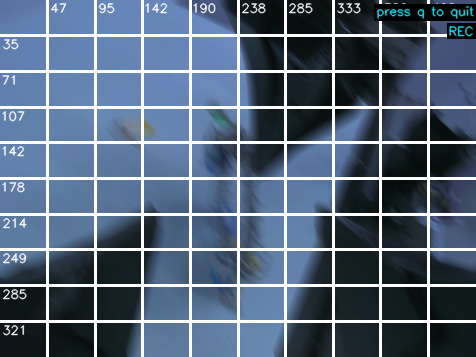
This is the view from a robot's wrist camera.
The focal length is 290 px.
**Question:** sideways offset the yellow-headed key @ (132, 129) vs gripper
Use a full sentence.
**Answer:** The horizontal offset in the image from the tool tip to the yellow-headed key @ (132, 129) is 166 mm left.

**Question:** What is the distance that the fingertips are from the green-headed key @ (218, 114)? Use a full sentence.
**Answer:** Measured from the fingertips, the green-headed key @ (218, 114) is 395 mm away.

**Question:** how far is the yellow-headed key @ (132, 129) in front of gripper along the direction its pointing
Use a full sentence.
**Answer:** The approach depth from the fingertips to the yellow-headed key @ (132, 129) is about 271 mm.

